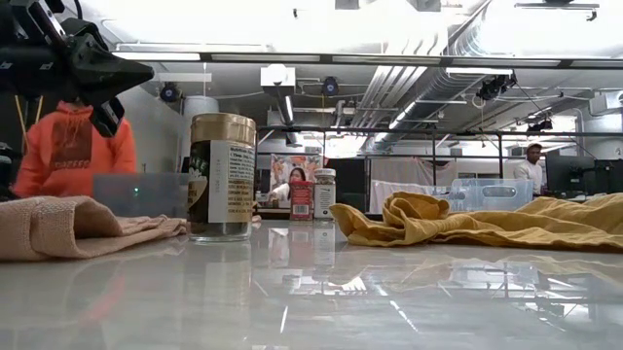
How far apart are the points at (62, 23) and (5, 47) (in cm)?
6.9
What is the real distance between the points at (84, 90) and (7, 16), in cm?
11.8
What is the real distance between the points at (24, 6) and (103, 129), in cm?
15.9
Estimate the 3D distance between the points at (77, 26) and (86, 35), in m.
0.051
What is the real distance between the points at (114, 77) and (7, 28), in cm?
14.2
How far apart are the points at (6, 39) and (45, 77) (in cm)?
8.7
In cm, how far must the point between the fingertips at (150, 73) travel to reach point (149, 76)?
0.5
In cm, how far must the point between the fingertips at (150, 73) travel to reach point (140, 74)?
1.2
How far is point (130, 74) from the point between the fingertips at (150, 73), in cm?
2.2
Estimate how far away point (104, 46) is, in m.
0.433
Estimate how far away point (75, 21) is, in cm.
39.9
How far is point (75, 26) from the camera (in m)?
0.393
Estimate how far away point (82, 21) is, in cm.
40.0
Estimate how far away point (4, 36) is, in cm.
37.3
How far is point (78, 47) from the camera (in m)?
0.350
